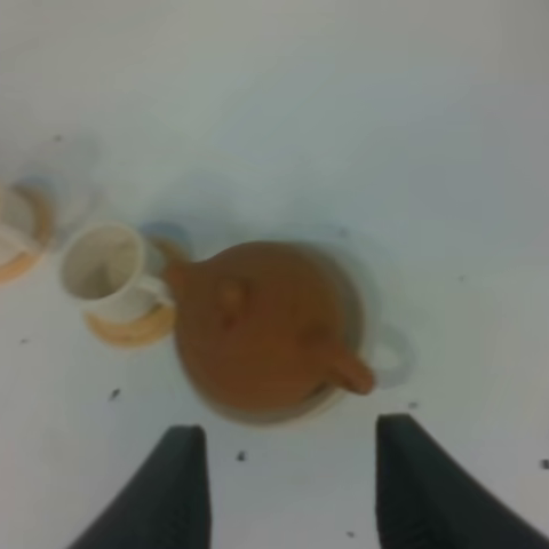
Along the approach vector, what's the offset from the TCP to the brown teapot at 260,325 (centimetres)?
19.6
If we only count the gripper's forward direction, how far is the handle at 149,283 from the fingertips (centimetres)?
26.2
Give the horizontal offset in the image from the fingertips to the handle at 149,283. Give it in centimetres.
5.9 to the left
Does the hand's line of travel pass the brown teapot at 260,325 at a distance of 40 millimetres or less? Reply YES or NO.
NO.
